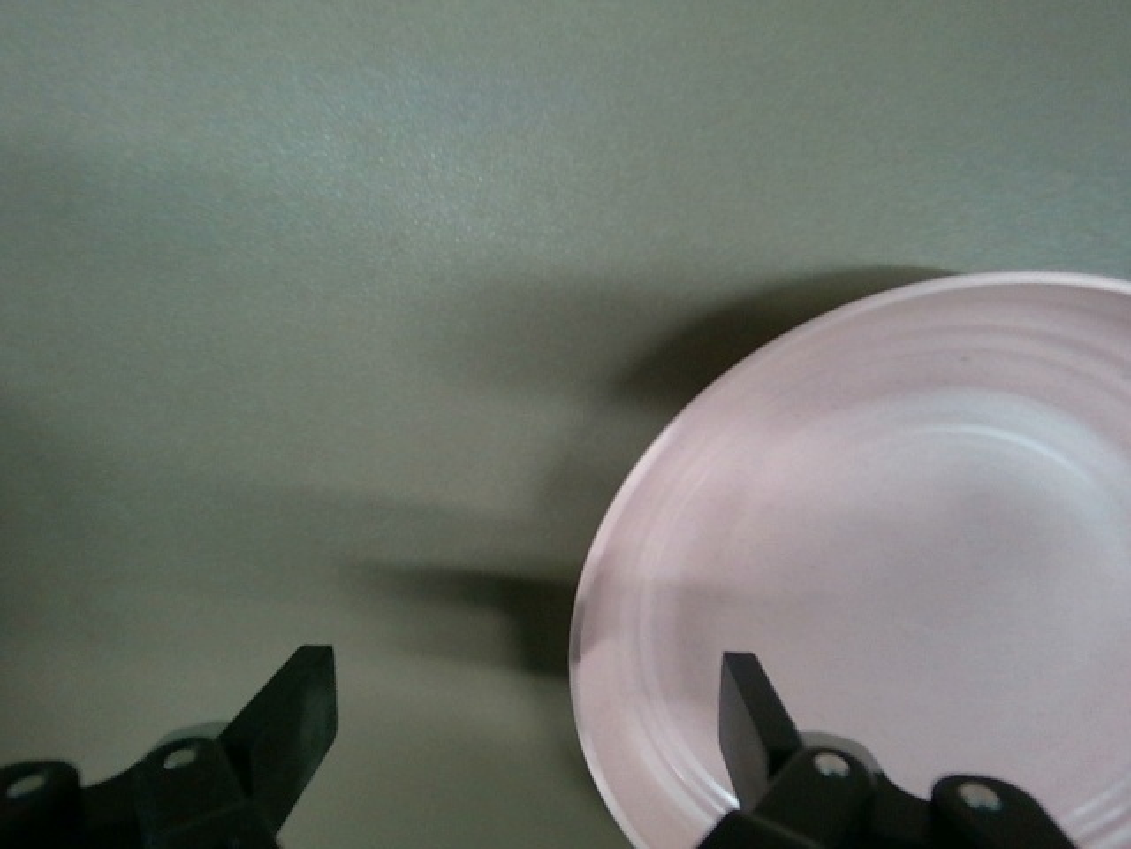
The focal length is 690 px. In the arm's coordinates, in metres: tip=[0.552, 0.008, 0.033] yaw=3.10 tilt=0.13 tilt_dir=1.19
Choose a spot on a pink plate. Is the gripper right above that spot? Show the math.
Pink plate: pixel (884, 566)
Going straight down, the gripper lands at: (542, 610)
Error right in the picture ≈ 0.098 m
Error up in the picture ≈ 0.015 m
Picture right, in the arm's axes = (cos(yaw), sin(yaw)) = (cos(3.10), sin(3.10)) = (-0.999, 0.042)
Picture up, in the arm's axes = (-sin(yaw), cos(yaw)) = (-0.042, -0.999)
Move = error right × picture right + error up × picture up = 0.098 × (-0.999, 0.042) + 0.015 × (-0.042, -0.999) = (-0.099, -0.011) m
New position = tip + move = (0.552, 0.008) + (-0.099, -0.011) = (0.453, -0.003) m
Length of the move = √((-0.099)² + (-0.011)²) = 0.100 m
Lined up (within 0.02 m)? 0.100 ≥ 0.02, so no
